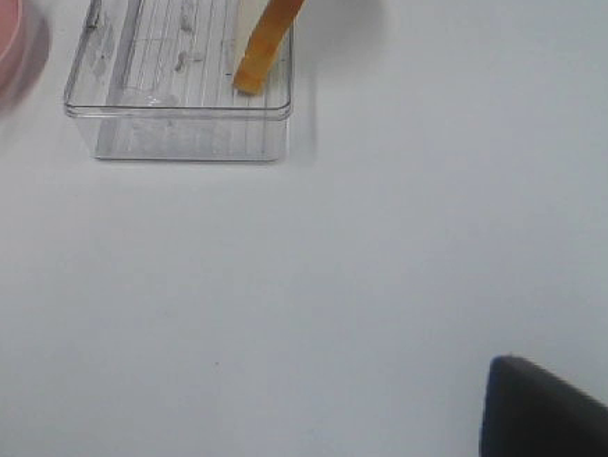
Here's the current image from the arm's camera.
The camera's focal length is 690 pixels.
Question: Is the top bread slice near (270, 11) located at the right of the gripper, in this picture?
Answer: yes

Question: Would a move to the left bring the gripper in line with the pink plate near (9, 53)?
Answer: yes

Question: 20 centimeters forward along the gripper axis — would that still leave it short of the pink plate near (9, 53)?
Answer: yes

